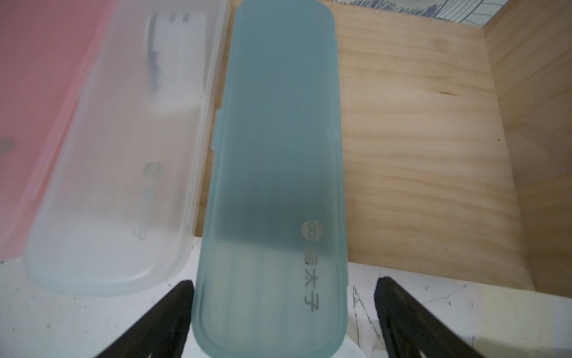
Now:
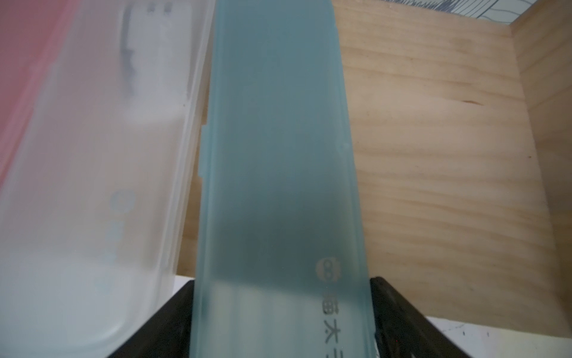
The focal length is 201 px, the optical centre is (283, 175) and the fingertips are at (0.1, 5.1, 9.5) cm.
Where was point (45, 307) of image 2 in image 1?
[92, 253]
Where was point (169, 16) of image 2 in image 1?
[187, 24]
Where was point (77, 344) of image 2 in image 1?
[116, 282]
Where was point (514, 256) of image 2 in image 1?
[484, 222]
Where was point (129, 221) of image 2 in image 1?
[157, 190]
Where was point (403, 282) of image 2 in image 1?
[385, 243]
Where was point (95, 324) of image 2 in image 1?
[131, 268]
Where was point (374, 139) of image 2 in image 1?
[361, 125]
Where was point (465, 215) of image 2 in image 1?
[441, 188]
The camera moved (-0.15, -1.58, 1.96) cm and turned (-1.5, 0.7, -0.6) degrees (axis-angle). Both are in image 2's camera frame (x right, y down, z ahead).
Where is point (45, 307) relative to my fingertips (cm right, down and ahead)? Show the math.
In image 1: (92, 253)
Lens distortion: small
With the camera's turn undone = (92, 253) rotated by (1.5, -0.7, 0.6) degrees = (88, 246)
Shift in y = 246 - 307 = -61 px
Pixels from centre = 246 - 175 = 71 px
Depth = (focal length * move down - pixels from centre * move ahead) / shift = (201 * (-1.58) - 71 * 1.96) / (-61) = (-317.58 - 139.16) / (-61) = -456.74 / (-61) = 7.5 cm
Right of the camera ~ -8.9 cm
Down from the camera ~ 4.6 cm
Offset = (right, down, depth) - fingertips = (-8.9, 4.6, 7.5) - (0.1, 5.1, 9.5) = (-9.0, -0.5, -2.0) cm
Would the fingertips close on that exact spot? no
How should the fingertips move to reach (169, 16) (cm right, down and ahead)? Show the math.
In image 1: (187, 24)
Lens distortion: small
With the camera's turn undone = (187, 24) rotated by (1.5, -0.7, 0.6) degrees = (184, 14)
Shift in x = 184 - 169 = 15 px
Pixels from centre = 184 - 283 = -99 px
Depth = (focal length * move right - pixels from centre * move ahead) / shift = (201 * (-0.15) - (-99) * 1.96) / 15 = (-30.15 - (-194.04)) / 15 = 163.89 / 15 = 10.9 cm
Right of the camera ~ -6.2 cm
Down from the camera ~ -8.1 cm
Offset = (right, down, depth) - fingertips = (-6.2, -8.1, 10.9) - (0.1, 5.1, 9.5) = (-6.3, -13.2, 1.4) cm
Would the fingertips close on that exact spot? no
